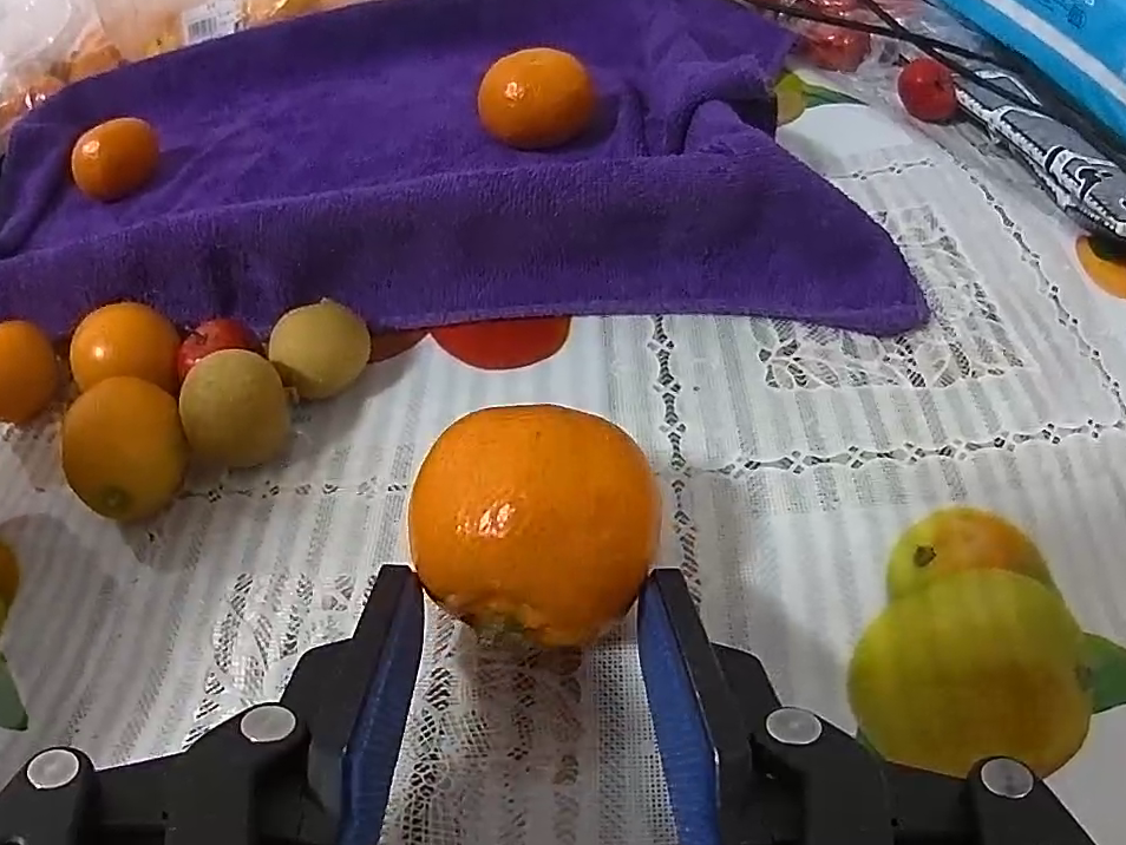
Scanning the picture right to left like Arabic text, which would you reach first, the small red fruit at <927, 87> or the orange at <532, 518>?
the small red fruit
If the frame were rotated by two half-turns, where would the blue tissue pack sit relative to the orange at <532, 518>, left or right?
right
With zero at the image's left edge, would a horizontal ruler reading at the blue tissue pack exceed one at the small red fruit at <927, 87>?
yes
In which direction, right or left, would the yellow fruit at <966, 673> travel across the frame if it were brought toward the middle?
left
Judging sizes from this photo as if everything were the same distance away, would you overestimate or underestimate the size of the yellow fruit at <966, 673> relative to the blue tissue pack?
overestimate
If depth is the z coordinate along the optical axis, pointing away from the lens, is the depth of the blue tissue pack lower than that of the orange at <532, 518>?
no
